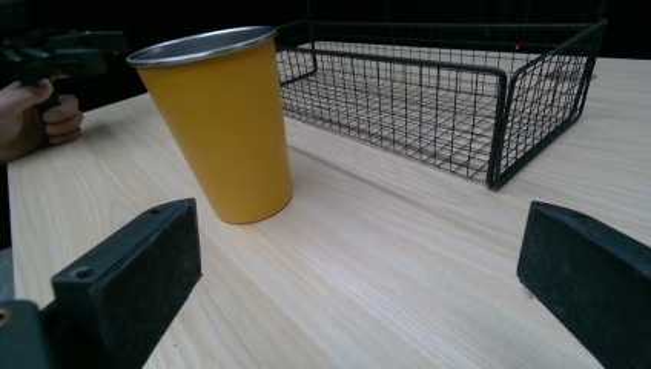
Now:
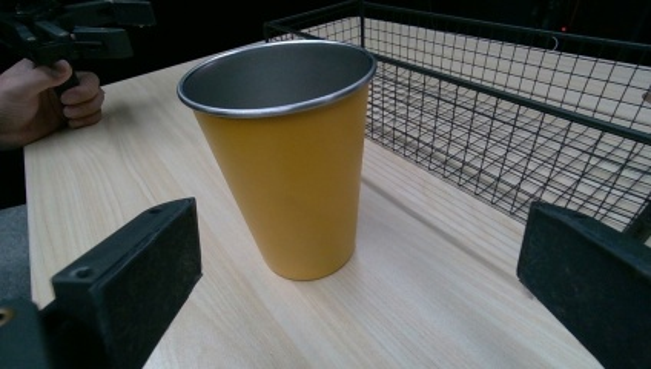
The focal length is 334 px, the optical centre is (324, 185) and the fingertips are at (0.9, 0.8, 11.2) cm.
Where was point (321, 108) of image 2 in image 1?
[234, 54]
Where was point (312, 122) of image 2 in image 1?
[229, 68]
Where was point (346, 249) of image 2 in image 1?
[281, 195]
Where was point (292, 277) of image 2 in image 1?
[236, 221]
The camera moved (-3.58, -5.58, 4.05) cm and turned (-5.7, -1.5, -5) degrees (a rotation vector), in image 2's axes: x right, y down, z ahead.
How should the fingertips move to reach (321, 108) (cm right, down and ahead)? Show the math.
Match in image 1: (234, 54)
Lens distortion: small
Corrected for the turn = (234, 54) rotated by (5.7, 1.5, 5) degrees = (253, 8)
Disparity in y = 8 - 108 = -100 px
Pixels from centre = 8 - 185 = -177 px
Depth = (focal length * move down - pixels from centre * move ahead) / disparity = (334 * (-5.58) - (-177) * 4.05) / (-100) = (-1863.72 - (-716.85)) / (-100) = -1146.87 / (-100) = 11.5 cm
Right of the camera = (x - centre x) * depth / focal length = (321 - 324) * 11.5 / 334 = -0.1 cm
Down from the camera = (y - centre y) * depth / focal length = (108 - 185) * 11.5 / 334 = -2.7 cm
Offset = (right, down, depth) - fingertips = (-0.1, -2.7, 11.5) - (0.9, 0.8, 11.2) = (-1.0, -3.5, 0.3) cm
Between the fingers? no
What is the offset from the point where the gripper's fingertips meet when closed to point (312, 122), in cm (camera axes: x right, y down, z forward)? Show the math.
Match in image 1: (229, 68)
Lens distortion: small
Corrected for the turn = (229, 68) rotated by (5.7, 1.5, 5) degrees = (247, 22)
Disparity in y = 22 - 122 = -100 px
Pixels from centre = 22 - 185 = -163 px
Depth = (focal length * move down - pixels from centre * move ahead) / disparity = (334 * (-5.58) - (-163) * 4.05) / (-100) = (-1863.72 - (-660.15)) / (-100) = -1203.57 / (-100) = 12.0 cm
Right of the camera = (x - centre x) * depth / focal length = (312 - 324) * 12.0 / 334 = -0.4 cm
Down from the camera = (y - centre y) * depth / focal length = (122 - 185) * 12.0 / 334 = -2.3 cm
Offset = (right, down, depth) - fingertips = (-0.4, -2.3, 12.0) - (0.9, 0.8, 11.2) = (-1.3, -3.1, 0.8) cm
Between the fingers? no
